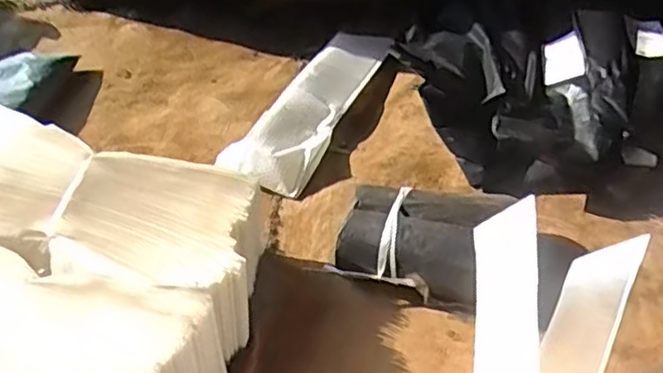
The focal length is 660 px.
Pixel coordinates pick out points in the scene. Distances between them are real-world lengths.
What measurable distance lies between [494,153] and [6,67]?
1.00 metres

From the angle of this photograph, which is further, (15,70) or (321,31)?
(321,31)

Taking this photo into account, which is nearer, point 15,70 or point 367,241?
point 367,241

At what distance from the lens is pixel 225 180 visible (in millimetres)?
1032

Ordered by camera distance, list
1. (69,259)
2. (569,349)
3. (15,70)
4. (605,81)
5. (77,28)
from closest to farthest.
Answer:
(569,349) → (69,259) → (605,81) → (15,70) → (77,28)

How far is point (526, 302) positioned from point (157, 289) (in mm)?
470

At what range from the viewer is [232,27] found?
5.681 feet

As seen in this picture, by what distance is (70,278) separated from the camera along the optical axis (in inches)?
36.14

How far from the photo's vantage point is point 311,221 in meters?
1.17

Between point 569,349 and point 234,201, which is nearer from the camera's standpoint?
point 569,349

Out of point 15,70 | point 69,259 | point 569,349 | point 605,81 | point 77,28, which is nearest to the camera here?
point 569,349

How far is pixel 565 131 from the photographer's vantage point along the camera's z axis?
111.2 centimetres

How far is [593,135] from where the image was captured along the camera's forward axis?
1093 mm

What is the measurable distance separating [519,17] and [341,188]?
19.08 inches

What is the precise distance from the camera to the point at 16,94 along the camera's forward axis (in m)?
1.33

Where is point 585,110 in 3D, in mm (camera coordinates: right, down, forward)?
(429, -128, 1120)

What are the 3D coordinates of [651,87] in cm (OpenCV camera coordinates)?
(50.9, -15.7, 105.4)

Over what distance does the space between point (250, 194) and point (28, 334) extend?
14.07 inches

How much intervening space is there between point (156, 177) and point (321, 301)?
1.049 feet

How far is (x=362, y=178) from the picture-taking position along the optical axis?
1.23 meters

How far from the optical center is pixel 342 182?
122.4cm

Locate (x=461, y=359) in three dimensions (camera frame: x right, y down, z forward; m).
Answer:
(0.186, 0.248, 0.948)

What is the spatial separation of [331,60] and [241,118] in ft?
0.74
